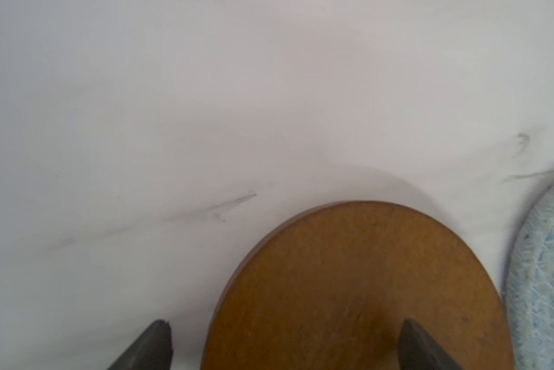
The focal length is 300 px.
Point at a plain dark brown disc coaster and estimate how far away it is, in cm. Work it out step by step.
Pixel: (362, 266)
Opposite edges: (212, 322), (506, 322)
Apparent size = 506 - 212 = 294 px
Real size ≈ 9.6 cm
Distance from the camera = focal length * real size / apparent size = 300 * 9.6 / 294 = 9.8 cm
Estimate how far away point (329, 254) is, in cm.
9.3
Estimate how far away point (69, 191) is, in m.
0.094
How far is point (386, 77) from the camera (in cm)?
11.5
